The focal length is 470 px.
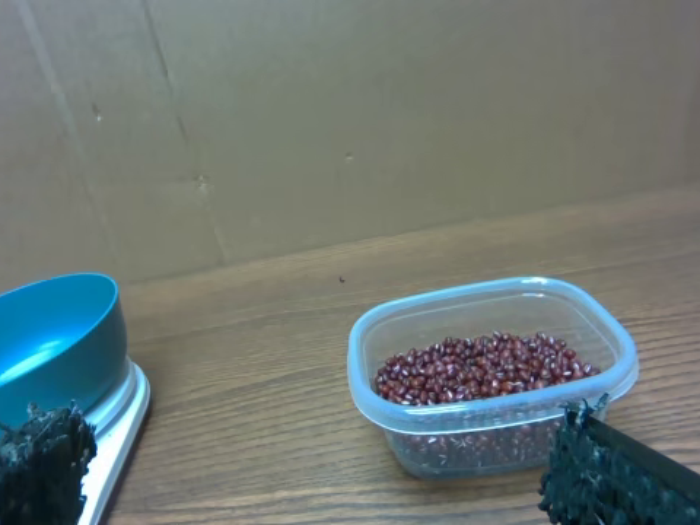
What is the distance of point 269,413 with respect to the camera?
0.368 meters

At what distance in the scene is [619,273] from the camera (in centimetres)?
45.7

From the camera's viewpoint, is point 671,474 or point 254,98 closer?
point 671,474

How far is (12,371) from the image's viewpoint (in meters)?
0.393

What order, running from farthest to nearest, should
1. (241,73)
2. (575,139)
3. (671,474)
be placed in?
(575,139) > (241,73) > (671,474)

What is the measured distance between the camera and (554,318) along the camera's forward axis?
329 mm

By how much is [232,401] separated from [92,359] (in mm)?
115

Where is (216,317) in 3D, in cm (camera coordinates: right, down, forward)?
(-14.8, 6.0, 51.7)

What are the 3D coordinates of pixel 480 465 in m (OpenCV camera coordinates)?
(0.074, 0.116, 0.272)

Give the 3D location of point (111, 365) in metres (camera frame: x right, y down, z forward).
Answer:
(-0.181, 0.078, 0.349)

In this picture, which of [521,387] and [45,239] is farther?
[45,239]

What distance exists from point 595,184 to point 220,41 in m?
0.491

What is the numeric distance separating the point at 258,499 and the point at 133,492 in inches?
3.71

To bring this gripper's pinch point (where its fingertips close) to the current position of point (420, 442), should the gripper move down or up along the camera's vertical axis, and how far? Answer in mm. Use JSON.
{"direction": "down", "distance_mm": 64}

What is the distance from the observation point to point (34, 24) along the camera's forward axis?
51.1 cm

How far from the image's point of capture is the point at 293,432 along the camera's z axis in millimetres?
346

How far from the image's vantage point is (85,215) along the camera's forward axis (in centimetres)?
60.4

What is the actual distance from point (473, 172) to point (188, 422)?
1.432ft

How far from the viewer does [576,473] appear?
0.091 metres

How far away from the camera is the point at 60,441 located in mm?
81

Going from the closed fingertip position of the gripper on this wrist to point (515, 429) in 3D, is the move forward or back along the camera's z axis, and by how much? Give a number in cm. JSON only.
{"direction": "forward", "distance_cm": 15.8}

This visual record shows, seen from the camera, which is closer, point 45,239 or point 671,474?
point 671,474

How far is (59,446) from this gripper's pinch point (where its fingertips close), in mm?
49

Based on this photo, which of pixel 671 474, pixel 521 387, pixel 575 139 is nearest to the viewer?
pixel 671 474

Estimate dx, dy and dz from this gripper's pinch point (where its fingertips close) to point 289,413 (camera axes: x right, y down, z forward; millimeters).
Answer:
(-42, 82, 269)

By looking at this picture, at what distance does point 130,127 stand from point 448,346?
0.462 meters

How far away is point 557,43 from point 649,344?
0.358m
